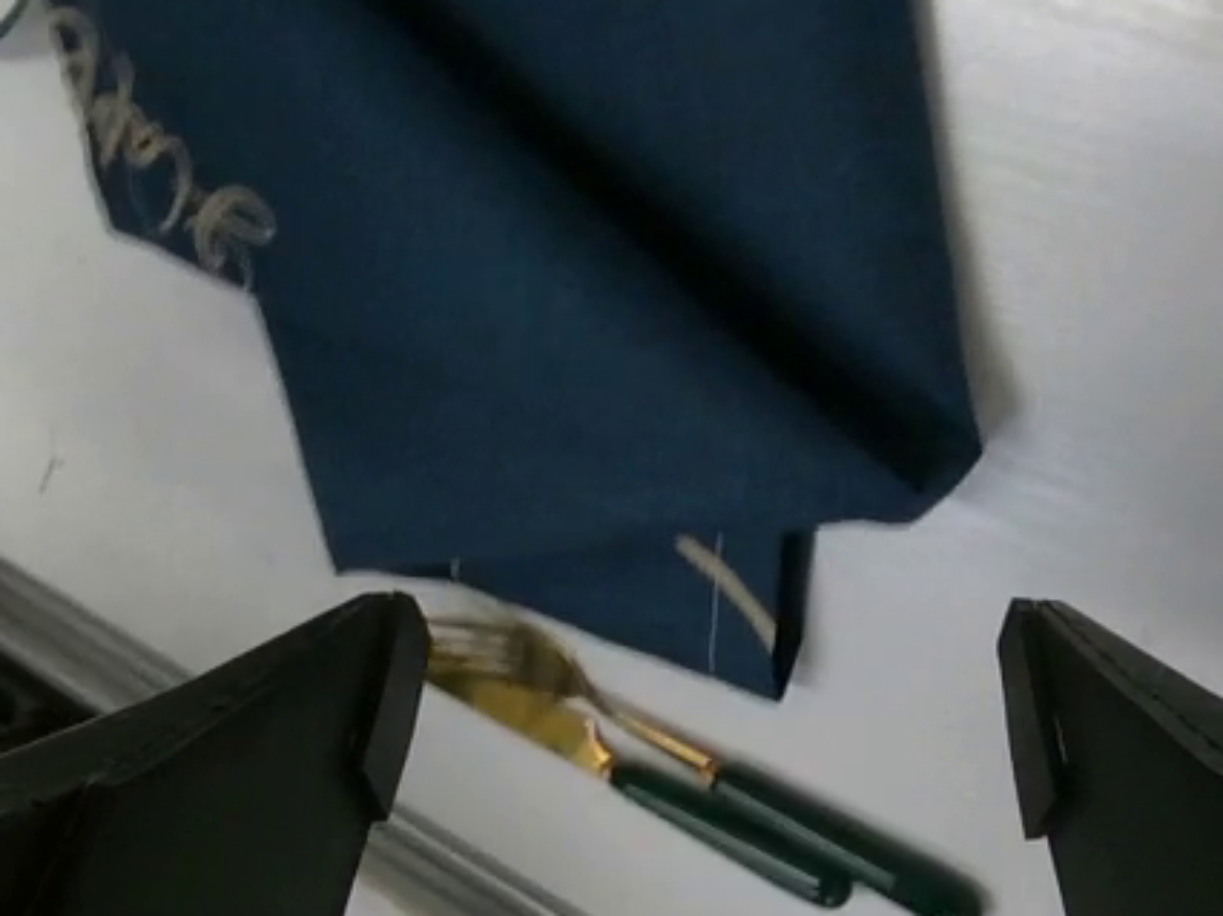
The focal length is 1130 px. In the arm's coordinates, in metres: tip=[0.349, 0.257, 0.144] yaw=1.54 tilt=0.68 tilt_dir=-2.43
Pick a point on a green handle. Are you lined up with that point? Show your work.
Green handle: at (779, 860)
Spot straight below the gripper: (999, 380)
Gap right in the picture ≈ -0.052 m
Gap up in the picture ≈ -0.154 m
Picture right, in the arm's axes = (cos(yaw), sin(yaw)) = (cos(1.54), sin(1.54)) = (0.031, 1.000)
Picture up, in the arm's axes = (-sin(yaw), cos(yaw)) = (-1.000, 0.031)
Move = gap right × picture right + gap up × picture up = -0.052 × (0.031, 1.000) + (-0.154) × (-1.000, 0.031) = (0.152, -0.057) m
Goal = tip + move = (0.349, 0.257) + (0.152, -0.057) = (0.501, 0.200) m
Distance to move = √(0.152² + (-0.057)²) = 0.162 m
Lined up (within 0.02 m)? 0.162 ≥ 0.02, so no
